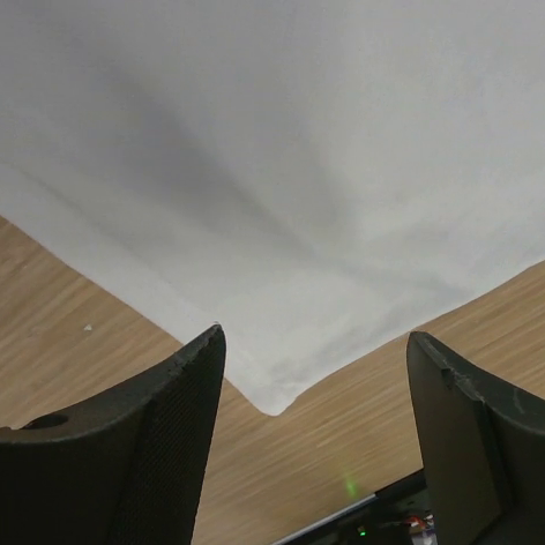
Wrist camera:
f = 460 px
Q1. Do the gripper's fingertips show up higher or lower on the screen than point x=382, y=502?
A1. higher

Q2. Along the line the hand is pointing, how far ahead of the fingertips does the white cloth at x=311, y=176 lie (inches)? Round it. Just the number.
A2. 2

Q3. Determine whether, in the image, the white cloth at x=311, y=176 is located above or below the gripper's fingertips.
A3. above

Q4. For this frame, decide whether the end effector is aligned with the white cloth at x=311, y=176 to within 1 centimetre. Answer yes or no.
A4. no

